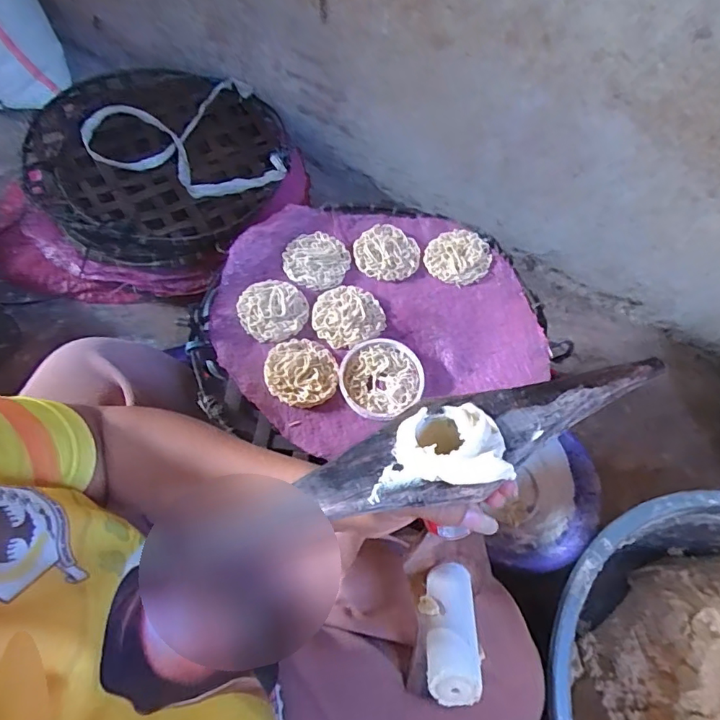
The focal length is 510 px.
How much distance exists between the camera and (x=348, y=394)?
20.75 inches

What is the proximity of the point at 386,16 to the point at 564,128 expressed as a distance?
10.84 inches

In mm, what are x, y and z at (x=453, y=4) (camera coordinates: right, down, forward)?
(113, -431, 624)

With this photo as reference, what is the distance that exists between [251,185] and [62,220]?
11.44 inches

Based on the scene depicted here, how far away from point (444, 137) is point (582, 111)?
0.683 ft

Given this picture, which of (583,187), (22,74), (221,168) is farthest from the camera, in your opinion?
(22,74)

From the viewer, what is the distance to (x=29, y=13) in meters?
0.909

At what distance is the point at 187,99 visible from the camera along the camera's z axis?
86.2 centimetres

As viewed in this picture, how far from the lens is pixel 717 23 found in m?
0.512

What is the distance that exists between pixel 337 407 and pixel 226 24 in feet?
2.228

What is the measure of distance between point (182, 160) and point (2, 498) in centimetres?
69.0

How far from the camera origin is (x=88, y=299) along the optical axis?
0.795 meters

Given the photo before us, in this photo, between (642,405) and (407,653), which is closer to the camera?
(407,653)

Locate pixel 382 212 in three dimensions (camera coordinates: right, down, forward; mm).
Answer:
(29, -186, 647)

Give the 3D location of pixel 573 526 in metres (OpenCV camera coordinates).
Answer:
(0.286, 0.223, 0.690)

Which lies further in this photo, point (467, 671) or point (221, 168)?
point (221, 168)

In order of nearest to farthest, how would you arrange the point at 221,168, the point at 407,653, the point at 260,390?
the point at 407,653, the point at 260,390, the point at 221,168

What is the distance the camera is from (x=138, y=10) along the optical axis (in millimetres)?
860

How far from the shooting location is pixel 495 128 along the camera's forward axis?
73.6cm

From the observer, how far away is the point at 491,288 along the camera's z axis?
0.602 m

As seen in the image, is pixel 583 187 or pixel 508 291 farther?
pixel 583 187

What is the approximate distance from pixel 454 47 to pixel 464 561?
24.84 inches

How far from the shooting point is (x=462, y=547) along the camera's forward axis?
1.206 feet
